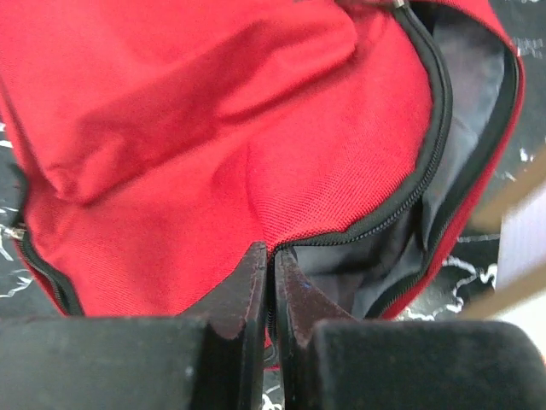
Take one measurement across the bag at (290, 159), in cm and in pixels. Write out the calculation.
True size ≈ 28.6 cm
Endpoints: (17, 159), (498, 159)
Size in the image = 498 - 17 = 481 px
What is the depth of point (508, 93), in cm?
20.4
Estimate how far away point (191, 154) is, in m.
0.241
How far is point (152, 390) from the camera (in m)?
0.030
